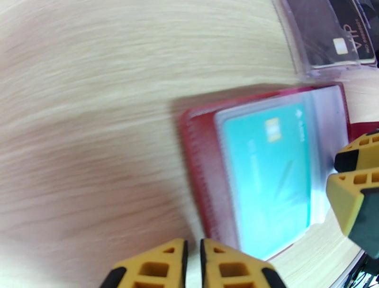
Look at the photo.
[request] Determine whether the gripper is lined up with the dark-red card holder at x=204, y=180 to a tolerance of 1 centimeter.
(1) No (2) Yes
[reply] 1
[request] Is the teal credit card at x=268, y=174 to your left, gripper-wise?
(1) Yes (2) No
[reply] 2
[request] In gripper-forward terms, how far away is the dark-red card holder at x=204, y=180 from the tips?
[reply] 1.5 centimeters.
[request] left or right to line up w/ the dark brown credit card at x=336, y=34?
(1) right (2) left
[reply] 1
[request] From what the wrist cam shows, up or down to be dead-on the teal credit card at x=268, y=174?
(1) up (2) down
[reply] 1
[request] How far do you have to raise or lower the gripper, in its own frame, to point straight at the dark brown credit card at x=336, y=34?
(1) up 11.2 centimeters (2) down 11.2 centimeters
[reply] 1
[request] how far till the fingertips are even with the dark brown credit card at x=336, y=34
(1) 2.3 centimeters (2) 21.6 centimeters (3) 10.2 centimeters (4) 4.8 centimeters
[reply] 4
